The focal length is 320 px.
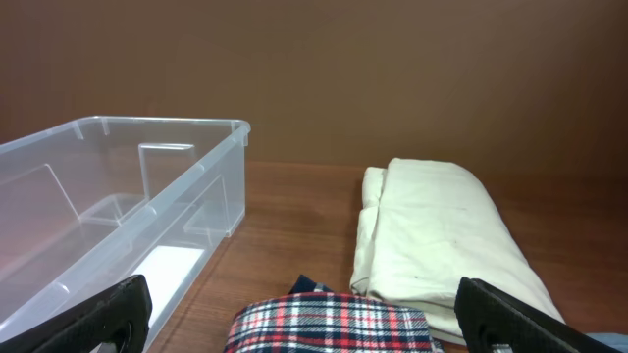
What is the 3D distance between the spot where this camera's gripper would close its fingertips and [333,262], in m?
0.294

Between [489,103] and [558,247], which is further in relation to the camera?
[489,103]

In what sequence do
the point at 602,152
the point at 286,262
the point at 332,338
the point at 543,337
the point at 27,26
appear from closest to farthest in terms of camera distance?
1. the point at 543,337
2. the point at 332,338
3. the point at 286,262
4. the point at 602,152
5. the point at 27,26

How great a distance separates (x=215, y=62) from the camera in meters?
0.576

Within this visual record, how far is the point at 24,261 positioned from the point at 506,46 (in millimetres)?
723

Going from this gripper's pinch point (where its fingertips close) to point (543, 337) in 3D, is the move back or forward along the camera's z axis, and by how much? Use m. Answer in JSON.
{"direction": "back", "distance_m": 0.031}

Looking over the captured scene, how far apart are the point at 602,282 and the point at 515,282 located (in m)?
0.131

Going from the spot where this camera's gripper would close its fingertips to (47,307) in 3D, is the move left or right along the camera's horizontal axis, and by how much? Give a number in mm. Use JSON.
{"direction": "left", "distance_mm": 140}

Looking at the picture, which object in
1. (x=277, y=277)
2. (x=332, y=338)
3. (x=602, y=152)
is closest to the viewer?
(x=332, y=338)

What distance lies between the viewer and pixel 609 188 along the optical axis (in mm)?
523

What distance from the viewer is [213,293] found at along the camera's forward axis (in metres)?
0.338

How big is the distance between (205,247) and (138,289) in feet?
1.002

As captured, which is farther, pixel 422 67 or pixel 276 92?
pixel 276 92

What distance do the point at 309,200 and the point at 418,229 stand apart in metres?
0.193

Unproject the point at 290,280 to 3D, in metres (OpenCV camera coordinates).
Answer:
(-0.022, 0.117, 0.354)

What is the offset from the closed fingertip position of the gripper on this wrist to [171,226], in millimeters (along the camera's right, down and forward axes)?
(-122, 9, 183)

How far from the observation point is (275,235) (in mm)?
429

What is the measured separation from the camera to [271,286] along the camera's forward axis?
34.7 centimetres

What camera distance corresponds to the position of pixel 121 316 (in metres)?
0.078

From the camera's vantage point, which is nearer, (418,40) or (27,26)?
(418,40)

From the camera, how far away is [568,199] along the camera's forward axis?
1.624ft

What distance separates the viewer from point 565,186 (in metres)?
0.534

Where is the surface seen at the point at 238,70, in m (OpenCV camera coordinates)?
(-0.131, -0.191, 0.576)

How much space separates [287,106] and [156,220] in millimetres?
385

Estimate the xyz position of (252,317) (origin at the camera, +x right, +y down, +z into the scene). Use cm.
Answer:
(-4.6, 11.2, 25.2)

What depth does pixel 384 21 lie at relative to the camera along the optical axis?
50.0 cm

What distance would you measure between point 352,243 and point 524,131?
1.238 feet
